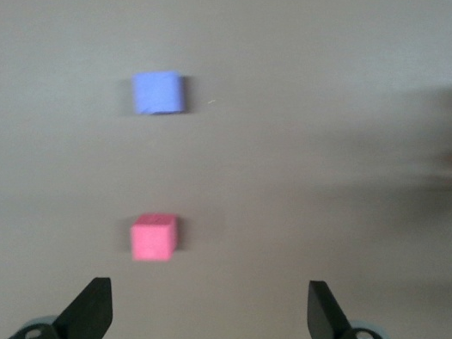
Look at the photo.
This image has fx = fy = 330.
Within the camera frame, is the red-pink cube @ column 153, row 230 situated up or down from the purple-blue cube @ column 156, row 89? down
As seen in the picture, which way should the gripper move horizontally to make room between itself and the red-pink cube @ column 153, row 230? right
Direction to move the purple-blue cube @ column 156, row 89 so it's aligned with the gripper (right/left, image frame)? right
